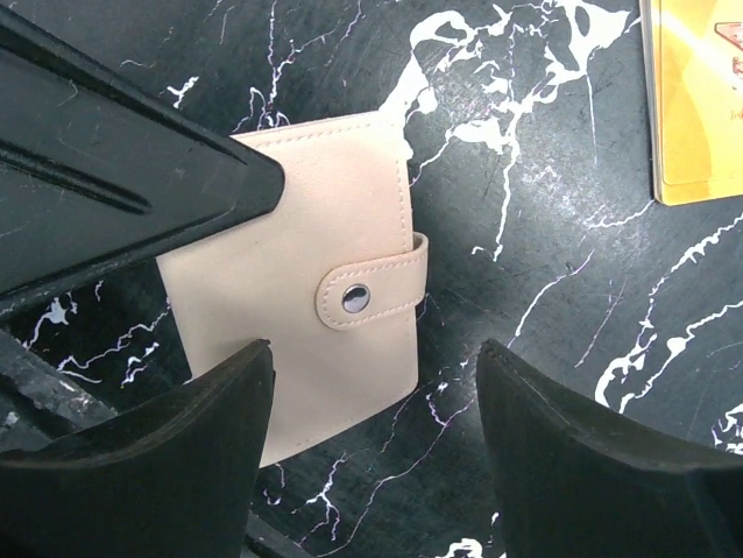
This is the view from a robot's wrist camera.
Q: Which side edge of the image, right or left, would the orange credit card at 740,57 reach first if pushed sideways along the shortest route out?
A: Right.
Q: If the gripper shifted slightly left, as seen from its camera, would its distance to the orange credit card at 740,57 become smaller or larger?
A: Larger.
